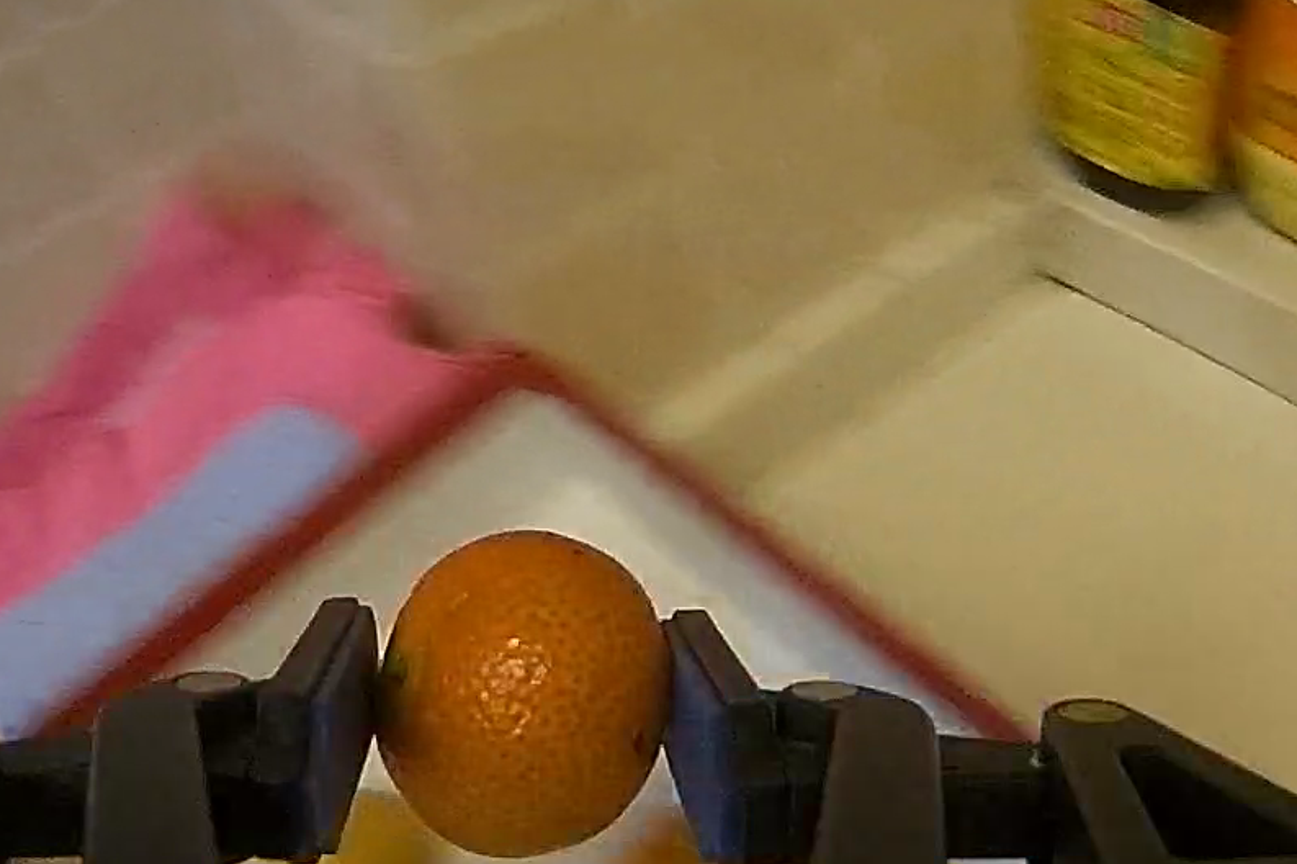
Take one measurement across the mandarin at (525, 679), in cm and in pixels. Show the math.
True size ≈ 3.6 cm
Endpoints: (519, 860), (530, 530)
Size in pixels = √((530 - 519)² + (860 - 530)²) = 330 px
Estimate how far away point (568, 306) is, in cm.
39.1
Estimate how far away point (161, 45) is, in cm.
48.0
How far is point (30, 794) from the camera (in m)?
0.087
